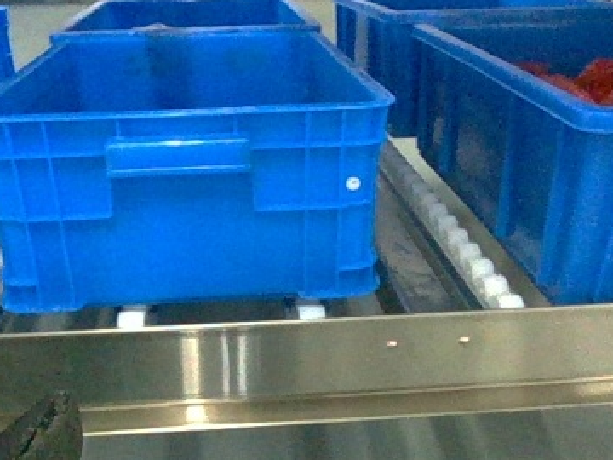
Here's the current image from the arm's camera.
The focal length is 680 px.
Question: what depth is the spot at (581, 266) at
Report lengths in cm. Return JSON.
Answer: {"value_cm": 56.3}

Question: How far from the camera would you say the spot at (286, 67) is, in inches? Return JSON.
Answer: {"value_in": 38.0}

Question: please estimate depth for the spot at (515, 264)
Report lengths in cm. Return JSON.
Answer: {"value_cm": 65.3}

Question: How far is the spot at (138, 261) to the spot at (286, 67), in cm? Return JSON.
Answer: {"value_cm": 49.0}

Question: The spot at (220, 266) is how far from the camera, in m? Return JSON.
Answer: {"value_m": 0.571}

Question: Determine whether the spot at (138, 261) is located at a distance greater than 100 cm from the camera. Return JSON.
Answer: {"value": false}

